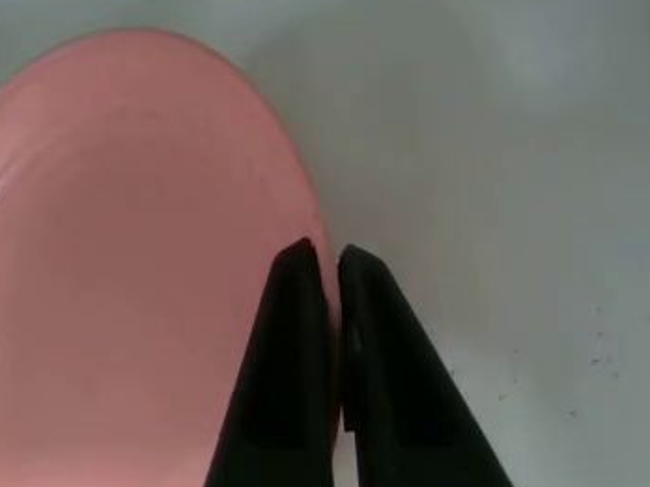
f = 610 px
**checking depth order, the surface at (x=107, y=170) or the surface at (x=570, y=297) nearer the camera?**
the surface at (x=570, y=297)

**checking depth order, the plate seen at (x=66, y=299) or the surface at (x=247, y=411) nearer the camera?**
the surface at (x=247, y=411)

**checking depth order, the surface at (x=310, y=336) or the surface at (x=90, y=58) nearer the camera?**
the surface at (x=310, y=336)

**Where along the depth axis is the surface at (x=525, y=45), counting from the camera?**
about 0.186 m

